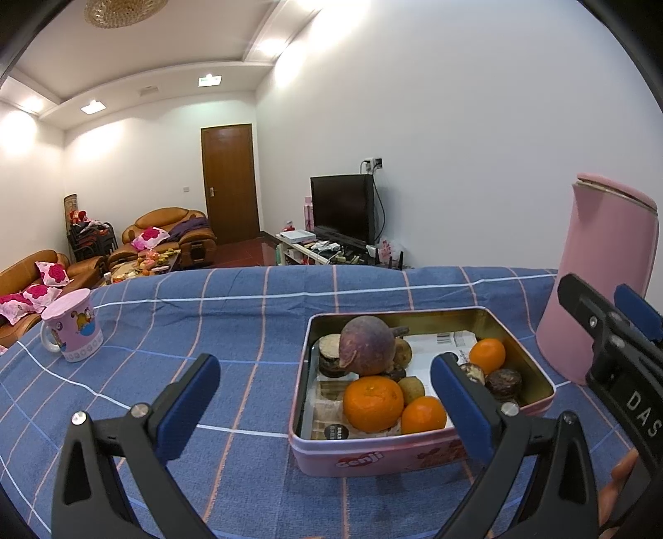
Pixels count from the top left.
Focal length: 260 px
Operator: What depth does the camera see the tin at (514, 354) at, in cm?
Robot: It's roughly 18.2 cm from the lens.
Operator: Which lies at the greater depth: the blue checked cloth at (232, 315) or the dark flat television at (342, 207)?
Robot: The dark flat television, it's more distant.
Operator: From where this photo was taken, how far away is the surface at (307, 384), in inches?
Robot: The surface at (307, 384) sits about 8.6 in away.
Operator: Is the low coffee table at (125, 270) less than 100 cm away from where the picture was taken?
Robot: no
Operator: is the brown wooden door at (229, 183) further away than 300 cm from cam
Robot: yes
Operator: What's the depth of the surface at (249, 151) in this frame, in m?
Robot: It's roughly 3.804 m from the lens.
